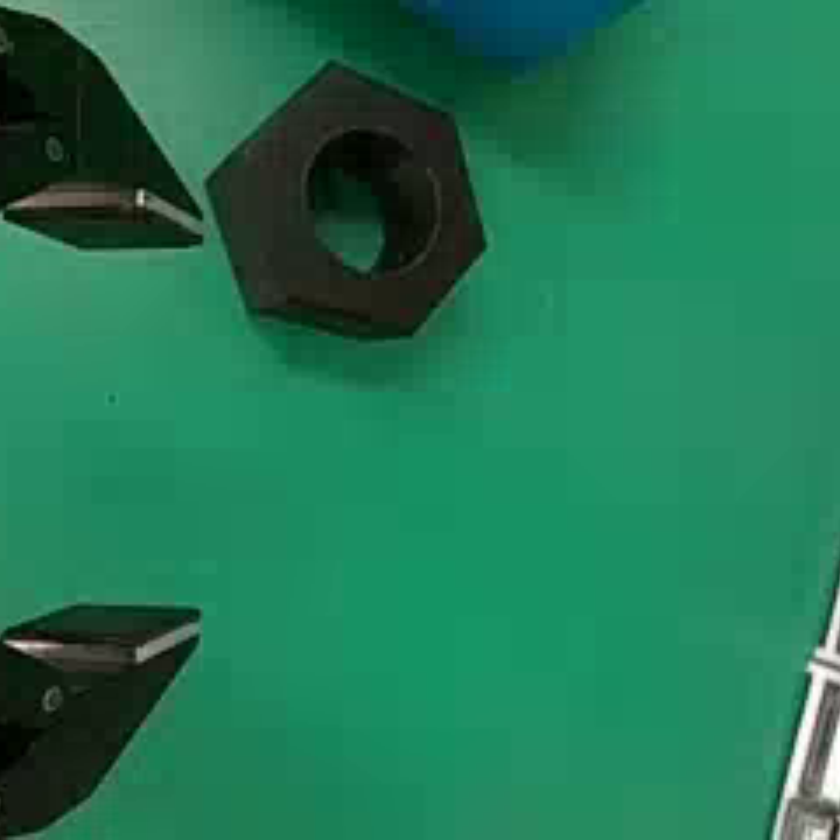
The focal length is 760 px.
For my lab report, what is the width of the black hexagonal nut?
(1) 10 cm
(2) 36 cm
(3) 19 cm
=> (1) 10 cm
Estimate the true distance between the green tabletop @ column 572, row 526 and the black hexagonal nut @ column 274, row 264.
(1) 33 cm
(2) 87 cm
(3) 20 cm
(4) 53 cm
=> (3) 20 cm
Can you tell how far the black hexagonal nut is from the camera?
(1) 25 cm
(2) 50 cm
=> (1) 25 cm
